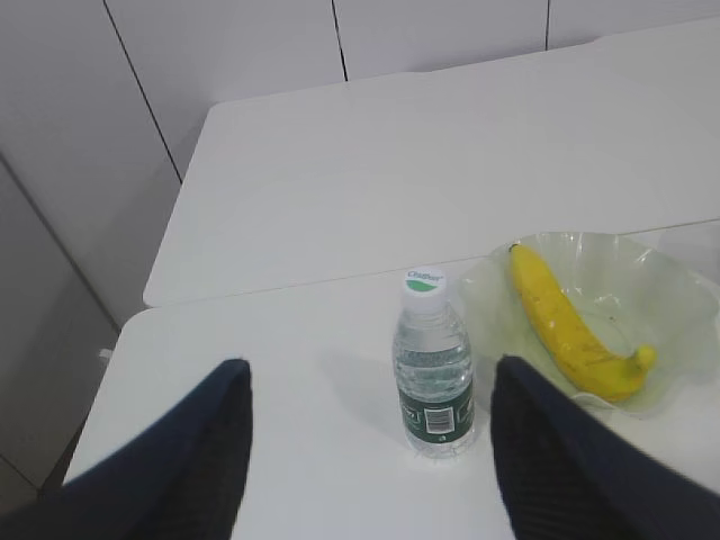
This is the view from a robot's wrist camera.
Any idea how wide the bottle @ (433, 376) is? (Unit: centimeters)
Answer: 5.8
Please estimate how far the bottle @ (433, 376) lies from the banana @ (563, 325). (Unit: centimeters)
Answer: 16.9
